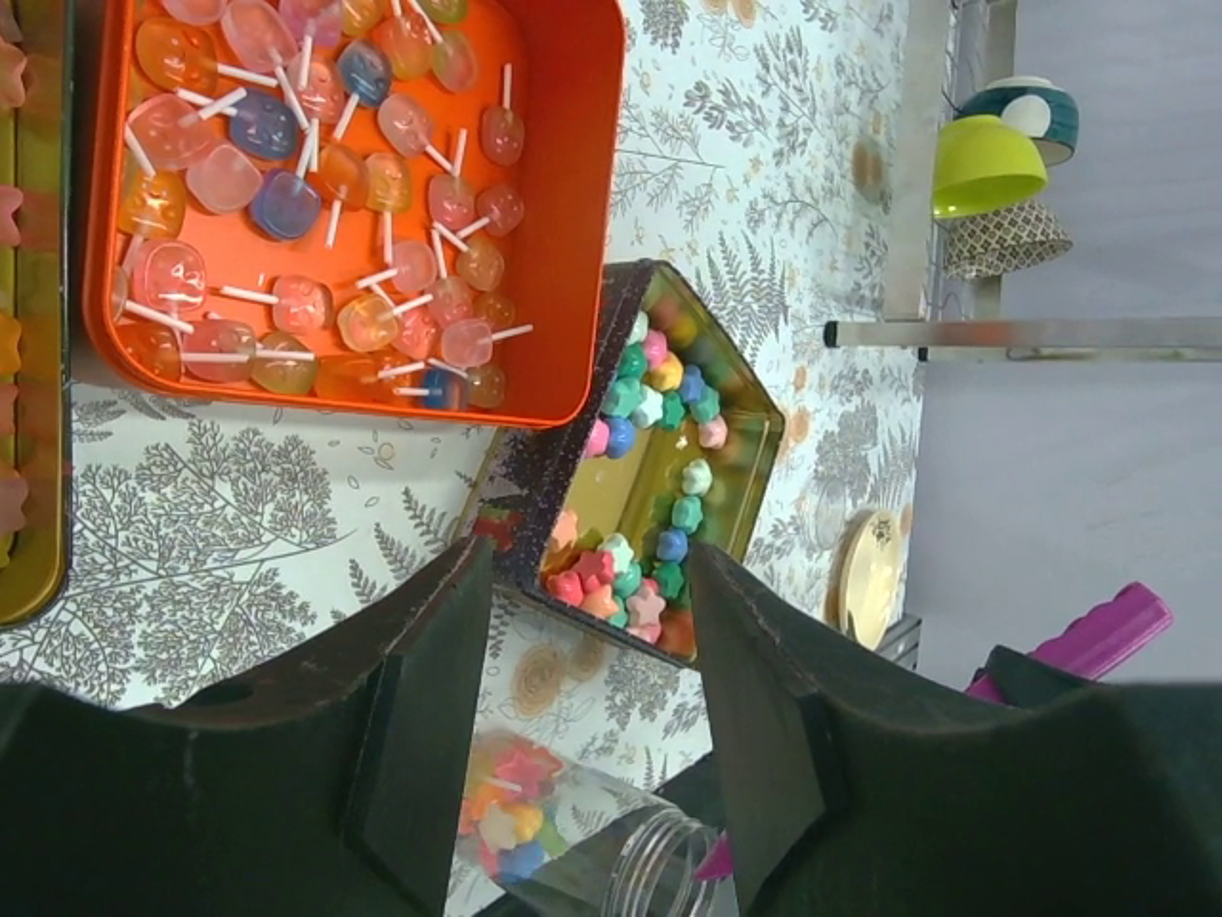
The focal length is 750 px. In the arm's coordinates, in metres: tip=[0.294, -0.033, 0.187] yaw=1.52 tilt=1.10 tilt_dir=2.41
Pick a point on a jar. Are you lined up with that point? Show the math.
Jar: pixel (569, 839)
Where the gripper would land, going straight down: (206, 481)
Offset right in the picture ≈ 0.109 m
Offset up in the picture ≈ -0.158 m
Picture right, in the arm's axes = (cos(yaw), sin(yaw)) = (cos(1.52), sin(1.52)) = (0.051, 0.999)
Picture up, in the arm's axes = (-sin(yaw), cos(yaw)) = (-0.999, 0.051)
Move = offset right * picture right + offset up * picture up = 0.109 * (0.051, 0.999) + (-0.158) * (-0.999, 0.051) = (0.163, 0.101) m
New position = tip + move = (0.294, -0.033) + (0.163, 0.101) = (0.457, 0.068) m
Length of the move = sqrt(0.163^2 + 0.101^2) = 0.192 m
Lined up (within 0.02 m)? 0.192 >= 0.02, so no
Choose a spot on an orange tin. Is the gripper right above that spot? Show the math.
Orange tin: pixel (566, 56)
Where the gripper would land, going straight down: (206, 481)
Offset right in the picture ≈ 0.141 m
Offset up in the picture ≈ 0.173 m
Picture right, in the arm's axes = (cos(yaw), sin(yaw)) = (cos(1.52), sin(1.52)) = (0.051, 0.999)
Picture up, in the arm's axes = (-sin(yaw), cos(yaw)) = (-0.999, 0.051)
Move = offset right * picture right + offset up * picture up = 0.141 * (0.051, 0.999) + 0.173 * (-0.999, 0.051) = (-0.166, 0.150) m
New position = tip + move = (0.294, -0.033) + (-0.166, 0.150) = (0.128, 0.117) m
Length of the move = sqrt((-0.166)^2 + 0.150^2) = 0.224 m
Lined up (within 0.02 m)? 0.224 >= 0.02, so no
